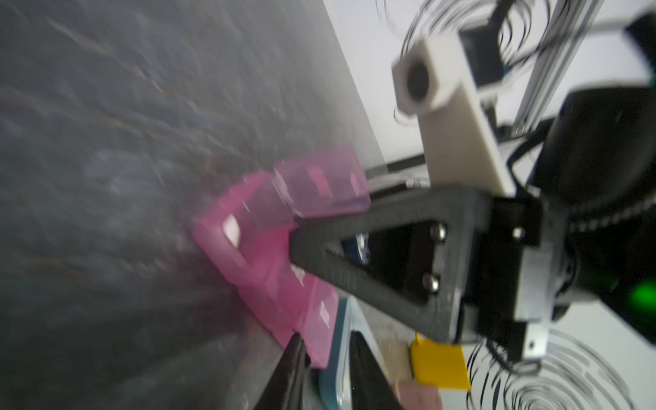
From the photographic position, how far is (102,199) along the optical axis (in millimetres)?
63

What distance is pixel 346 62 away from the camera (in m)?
0.45

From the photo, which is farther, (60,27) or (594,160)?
(594,160)

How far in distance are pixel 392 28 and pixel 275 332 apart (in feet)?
1.75

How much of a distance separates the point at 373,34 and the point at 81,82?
1.671 ft

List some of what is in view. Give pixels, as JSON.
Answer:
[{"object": "pink pillbox", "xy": [255, 248]}]

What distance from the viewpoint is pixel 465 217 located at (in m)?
0.10

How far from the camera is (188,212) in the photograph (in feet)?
0.28

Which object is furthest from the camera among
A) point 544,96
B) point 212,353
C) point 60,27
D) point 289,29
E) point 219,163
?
point 544,96

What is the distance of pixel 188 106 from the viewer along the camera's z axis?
94 mm

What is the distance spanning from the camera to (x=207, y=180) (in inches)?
3.79

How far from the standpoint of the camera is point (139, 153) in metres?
0.07

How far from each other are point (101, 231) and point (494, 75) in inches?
6.63

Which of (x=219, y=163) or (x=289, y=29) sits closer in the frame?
(x=219, y=163)

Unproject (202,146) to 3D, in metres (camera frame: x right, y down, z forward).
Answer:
(-0.052, -0.024, 0.097)

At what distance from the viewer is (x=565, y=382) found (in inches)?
19.94

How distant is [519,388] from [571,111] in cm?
68.4

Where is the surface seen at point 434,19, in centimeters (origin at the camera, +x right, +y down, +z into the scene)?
(21.0, -34.0, 44.1)
